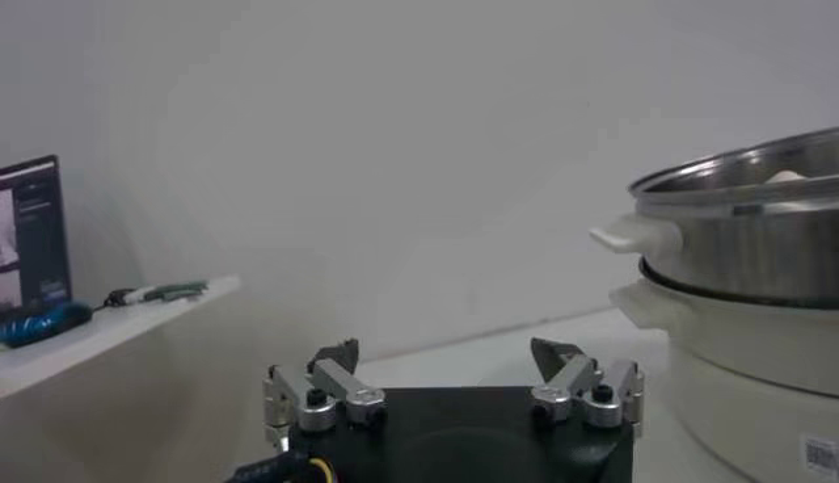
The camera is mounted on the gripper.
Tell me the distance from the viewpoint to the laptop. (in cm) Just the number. 65.9
